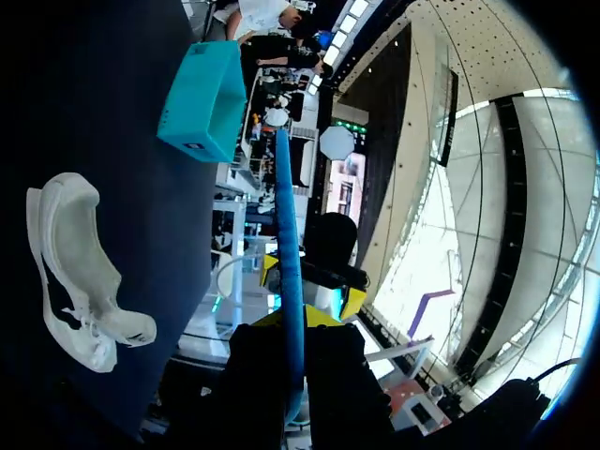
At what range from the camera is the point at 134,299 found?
311 millimetres

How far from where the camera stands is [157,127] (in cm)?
33.1

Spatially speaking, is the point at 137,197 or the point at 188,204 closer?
the point at 137,197

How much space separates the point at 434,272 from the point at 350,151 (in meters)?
3.805

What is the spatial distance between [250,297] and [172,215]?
14.844 ft

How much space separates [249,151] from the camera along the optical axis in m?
2.428

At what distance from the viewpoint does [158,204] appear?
0.427m

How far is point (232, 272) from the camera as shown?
1873mm

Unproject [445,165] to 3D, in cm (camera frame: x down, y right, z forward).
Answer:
(-181.3, 415.6, 423.5)

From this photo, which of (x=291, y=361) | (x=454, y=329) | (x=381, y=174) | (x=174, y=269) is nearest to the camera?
(x=291, y=361)

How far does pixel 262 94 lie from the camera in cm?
191.1

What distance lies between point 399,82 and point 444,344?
7490mm

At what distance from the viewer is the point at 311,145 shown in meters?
6.662

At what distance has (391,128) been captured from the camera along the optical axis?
208.59 inches

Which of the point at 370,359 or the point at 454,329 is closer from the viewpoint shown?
the point at 370,359

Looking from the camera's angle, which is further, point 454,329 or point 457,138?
point 457,138

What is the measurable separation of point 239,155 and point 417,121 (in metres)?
5.320

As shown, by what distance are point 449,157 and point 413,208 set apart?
1.912m

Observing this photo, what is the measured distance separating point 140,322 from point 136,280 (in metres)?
0.255

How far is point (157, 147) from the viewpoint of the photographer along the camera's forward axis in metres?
0.360

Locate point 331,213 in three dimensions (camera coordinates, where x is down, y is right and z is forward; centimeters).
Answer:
(-2.4, 4.8, 28.5)

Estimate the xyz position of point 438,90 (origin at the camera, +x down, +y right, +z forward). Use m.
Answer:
(-4.188, 4.208, 3.689)

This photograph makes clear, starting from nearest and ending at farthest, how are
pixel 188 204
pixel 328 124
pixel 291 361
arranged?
pixel 291 361, pixel 188 204, pixel 328 124
